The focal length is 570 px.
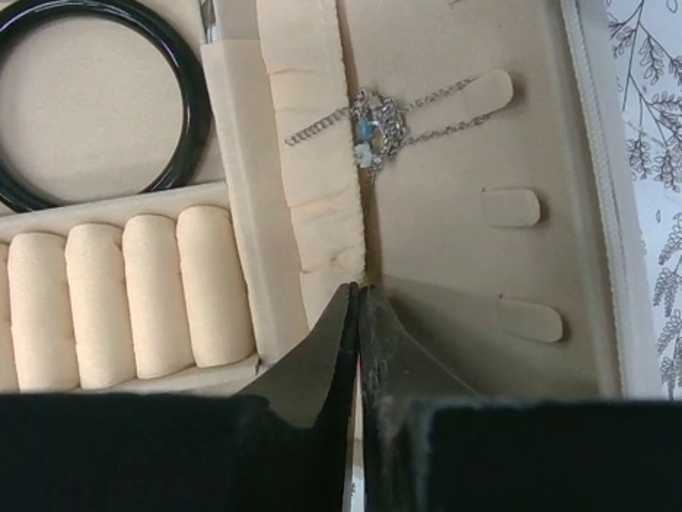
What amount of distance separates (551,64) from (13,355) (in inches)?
6.43

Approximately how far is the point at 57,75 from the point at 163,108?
3.5 cm

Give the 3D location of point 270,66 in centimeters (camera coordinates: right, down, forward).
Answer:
(-2.0, -5.5, 16.3)

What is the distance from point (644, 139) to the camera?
0.210 meters

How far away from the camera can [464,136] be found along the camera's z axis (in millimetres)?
108

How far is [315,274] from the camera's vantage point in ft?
0.554

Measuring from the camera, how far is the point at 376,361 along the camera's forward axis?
94mm

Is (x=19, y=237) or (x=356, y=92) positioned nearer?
(x=356, y=92)

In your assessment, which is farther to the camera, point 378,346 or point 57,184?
point 57,184

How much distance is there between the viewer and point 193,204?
0.583 feet

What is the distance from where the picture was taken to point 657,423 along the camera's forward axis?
3.3 cm

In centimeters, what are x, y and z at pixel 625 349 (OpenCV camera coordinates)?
(4.7, 1.5, 9.3)

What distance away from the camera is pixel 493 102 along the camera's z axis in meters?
0.098

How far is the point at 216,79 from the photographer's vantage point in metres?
0.165

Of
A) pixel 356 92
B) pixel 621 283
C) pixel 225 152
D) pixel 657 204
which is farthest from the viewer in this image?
pixel 657 204

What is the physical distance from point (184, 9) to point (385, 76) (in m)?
0.098

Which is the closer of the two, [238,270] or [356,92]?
[356,92]

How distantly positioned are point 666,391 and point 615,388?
0.486ft

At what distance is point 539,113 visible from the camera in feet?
0.301

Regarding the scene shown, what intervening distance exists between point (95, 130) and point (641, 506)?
0.634 feet

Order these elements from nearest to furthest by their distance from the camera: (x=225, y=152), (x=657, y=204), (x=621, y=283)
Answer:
(x=621, y=283) < (x=225, y=152) < (x=657, y=204)

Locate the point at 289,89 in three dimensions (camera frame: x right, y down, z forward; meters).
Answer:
(-0.014, -0.047, 0.158)

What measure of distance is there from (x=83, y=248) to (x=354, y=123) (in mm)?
91
